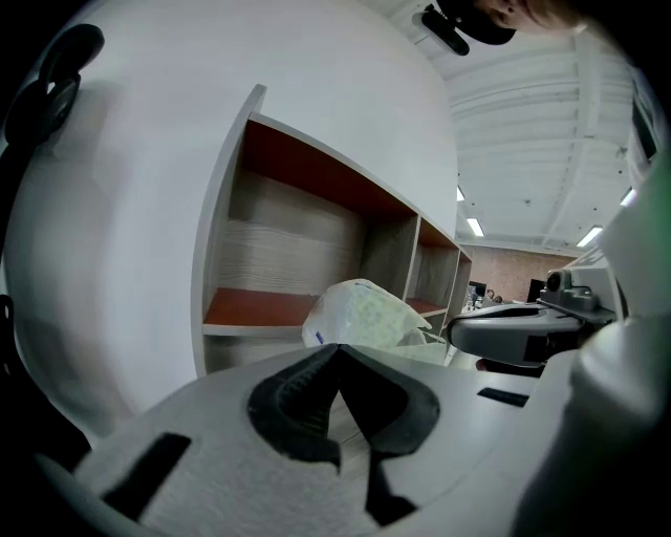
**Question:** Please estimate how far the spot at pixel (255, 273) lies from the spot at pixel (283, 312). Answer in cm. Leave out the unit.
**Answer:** 10.3

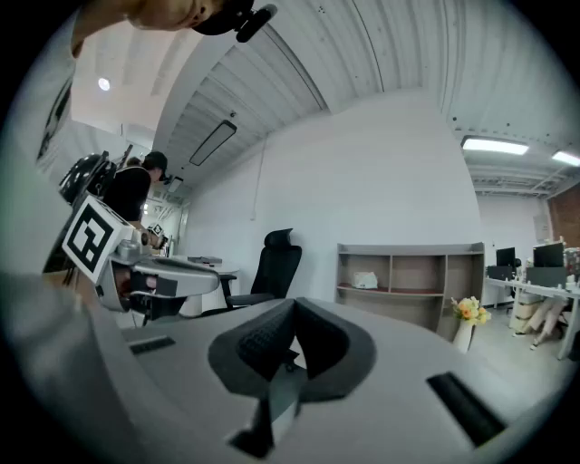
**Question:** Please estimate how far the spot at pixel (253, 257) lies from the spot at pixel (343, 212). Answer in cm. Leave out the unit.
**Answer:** 101.1

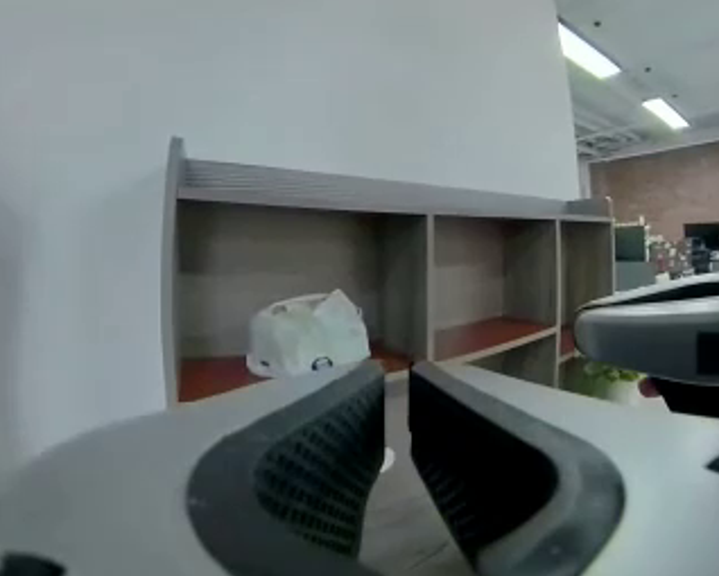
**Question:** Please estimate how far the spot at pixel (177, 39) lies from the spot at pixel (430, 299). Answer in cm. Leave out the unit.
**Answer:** 51.2

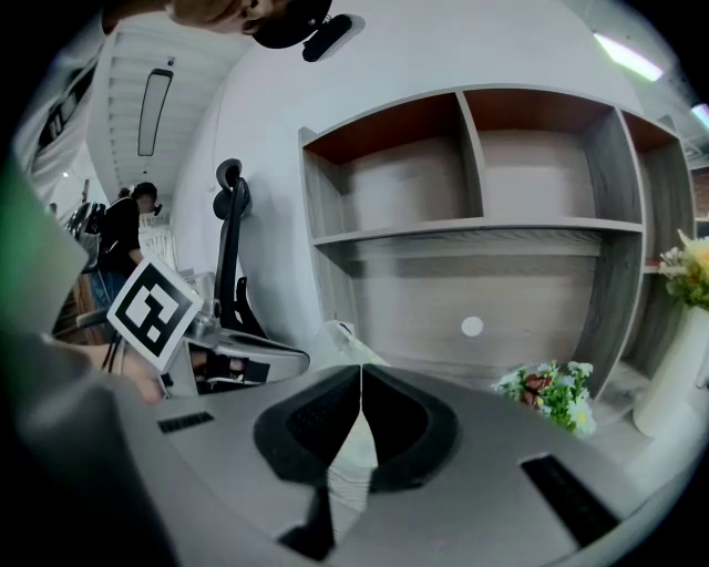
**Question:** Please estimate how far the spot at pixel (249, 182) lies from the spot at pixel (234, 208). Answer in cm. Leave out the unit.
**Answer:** 35.4

